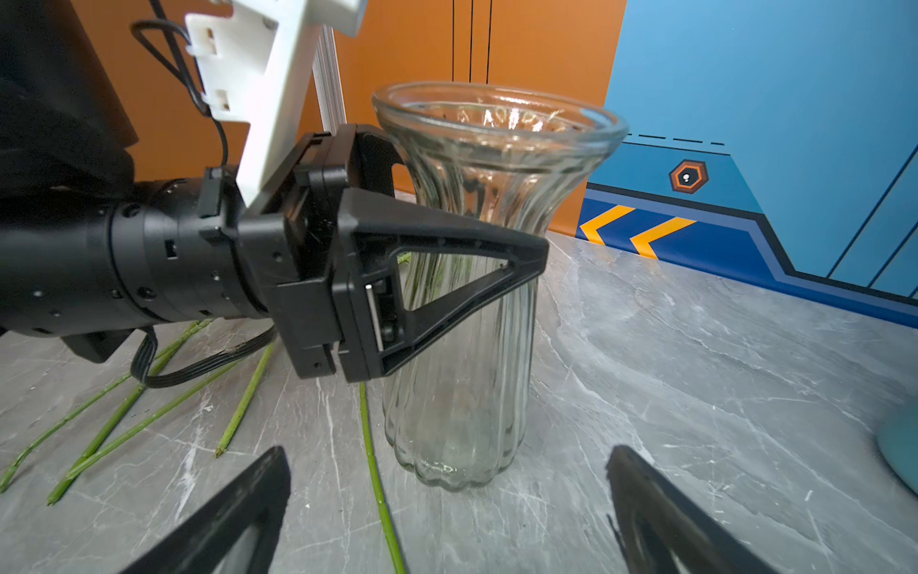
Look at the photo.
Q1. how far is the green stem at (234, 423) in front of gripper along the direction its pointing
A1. ~13.0 centimeters

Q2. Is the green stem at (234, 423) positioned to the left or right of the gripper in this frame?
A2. Left

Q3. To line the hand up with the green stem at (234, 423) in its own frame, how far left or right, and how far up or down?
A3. 17.7 centimeters left, 13.7 centimeters down

